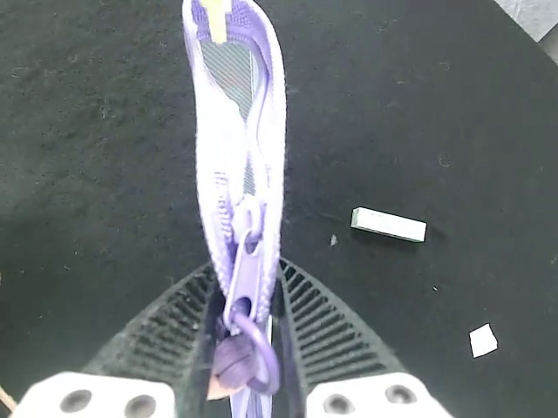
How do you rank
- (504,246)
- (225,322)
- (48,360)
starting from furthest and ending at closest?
1. (504,246)
2. (48,360)
3. (225,322)

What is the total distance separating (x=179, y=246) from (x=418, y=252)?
199mm

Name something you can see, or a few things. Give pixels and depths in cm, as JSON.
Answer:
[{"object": "white scrap", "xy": [481, 340], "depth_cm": 33.2}, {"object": "small white block", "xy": [390, 223], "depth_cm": 32.4}]

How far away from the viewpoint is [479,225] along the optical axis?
0.349 metres

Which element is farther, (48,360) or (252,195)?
(48,360)

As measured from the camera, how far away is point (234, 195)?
0.395 feet

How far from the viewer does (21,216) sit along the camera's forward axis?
11.44 inches

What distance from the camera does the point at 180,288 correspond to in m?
0.113

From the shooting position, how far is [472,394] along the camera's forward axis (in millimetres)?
324

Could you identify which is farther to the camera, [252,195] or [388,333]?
[388,333]

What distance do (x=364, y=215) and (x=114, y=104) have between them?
0.719 feet

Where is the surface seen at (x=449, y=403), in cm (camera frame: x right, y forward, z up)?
(14.1, 31.9, -16.0)

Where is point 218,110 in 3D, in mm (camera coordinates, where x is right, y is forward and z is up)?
(-18, 124, 30)

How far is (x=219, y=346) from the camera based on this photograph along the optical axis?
0.114 metres

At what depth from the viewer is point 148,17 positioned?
333 mm

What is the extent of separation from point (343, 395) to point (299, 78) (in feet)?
1.008

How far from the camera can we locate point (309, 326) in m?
0.098

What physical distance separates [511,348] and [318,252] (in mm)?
185
